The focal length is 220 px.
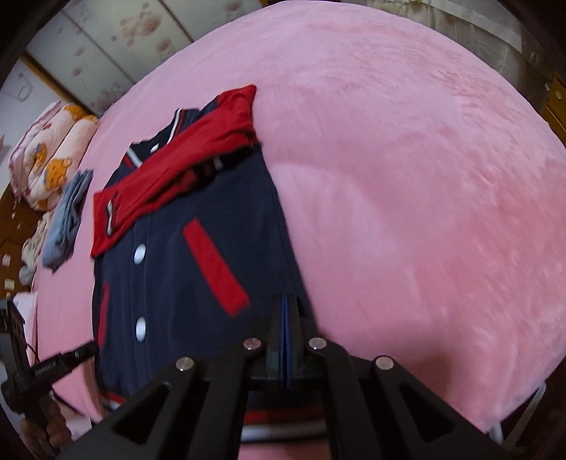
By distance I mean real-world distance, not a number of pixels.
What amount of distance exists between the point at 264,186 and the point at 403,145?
12.7 cm

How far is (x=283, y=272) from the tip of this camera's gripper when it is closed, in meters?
0.02

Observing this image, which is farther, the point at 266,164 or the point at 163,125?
the point at 163,125

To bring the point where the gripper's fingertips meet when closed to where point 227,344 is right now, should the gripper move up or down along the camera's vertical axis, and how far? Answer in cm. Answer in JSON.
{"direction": "down", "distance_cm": 3.3}

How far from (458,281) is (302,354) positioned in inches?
4.58

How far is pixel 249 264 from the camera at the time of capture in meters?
0.15

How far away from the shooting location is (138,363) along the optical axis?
15.8 cm

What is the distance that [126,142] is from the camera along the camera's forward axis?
1.286 feet

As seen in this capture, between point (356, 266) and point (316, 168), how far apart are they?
0.09 meters

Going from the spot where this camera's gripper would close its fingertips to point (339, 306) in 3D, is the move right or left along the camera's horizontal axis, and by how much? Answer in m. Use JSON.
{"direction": "right", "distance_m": 0.035}

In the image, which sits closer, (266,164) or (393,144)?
(393,144)

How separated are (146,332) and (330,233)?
187 millimetres

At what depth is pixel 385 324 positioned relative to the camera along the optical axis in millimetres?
121

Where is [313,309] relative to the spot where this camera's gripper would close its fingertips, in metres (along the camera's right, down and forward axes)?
(0.019, 0.007, 0.009)

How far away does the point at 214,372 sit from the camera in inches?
2.64

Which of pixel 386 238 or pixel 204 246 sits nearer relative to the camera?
pixel 386 238

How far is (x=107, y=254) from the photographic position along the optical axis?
0.24m

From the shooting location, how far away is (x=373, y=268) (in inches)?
5.30

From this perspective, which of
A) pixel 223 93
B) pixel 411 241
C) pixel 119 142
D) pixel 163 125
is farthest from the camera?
pixel 119 142

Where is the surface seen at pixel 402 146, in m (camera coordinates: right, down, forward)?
(0.101, -0.082, 0.151)

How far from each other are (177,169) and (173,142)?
0.265 feet

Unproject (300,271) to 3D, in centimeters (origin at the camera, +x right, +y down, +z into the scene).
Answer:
(1.2, 1.9, 15.0)

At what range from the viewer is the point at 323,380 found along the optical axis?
0.07 meters

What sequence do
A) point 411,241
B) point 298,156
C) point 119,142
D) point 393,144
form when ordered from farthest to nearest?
point 119,142
point 298,156
point 393,144
point 411,241

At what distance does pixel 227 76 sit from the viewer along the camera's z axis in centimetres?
30.9

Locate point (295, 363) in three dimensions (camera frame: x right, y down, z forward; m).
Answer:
(0.005, 0.045, 0.073)

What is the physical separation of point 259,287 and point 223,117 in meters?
0.20
